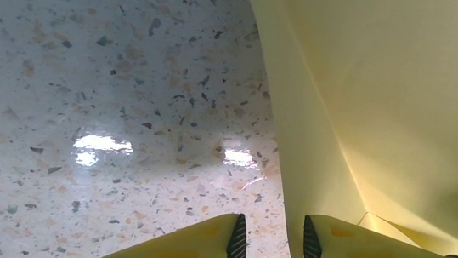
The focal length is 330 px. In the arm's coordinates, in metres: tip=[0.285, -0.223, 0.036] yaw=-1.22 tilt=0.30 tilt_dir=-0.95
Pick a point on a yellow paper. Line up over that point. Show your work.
Yellow paper: pixel (403, 49)
Where the gripper would land: (254, 179)
Offset right in the image ≈ 0.042 m
Offset up in the image ≈ 0.047 m
Image right, in the arm's axes = (cos(yaw), sin(yaw)) = (cos(-1.22), sin(-1.22)) = (0.344, -0.939)
Image up, in the arm's axes = (-sin(yaw), cos(yaw)) = (0.939, 0.344)
Move = offset right × image right + offset up × image up = 0.042 × (0.344, -0.939) + 0.047 × (0.939, 0.344) = (0.059, -0.023) m
Goal = tip + move = (0.285, -0.223) + (0.059, -0.023) = (0.344, -0.246) m
Distance to move = √(0.059² + (-0.023)²) = 0.063 m
Lined up before moving (within 0.02 m)? 0.063 ≥ 0.02, so no
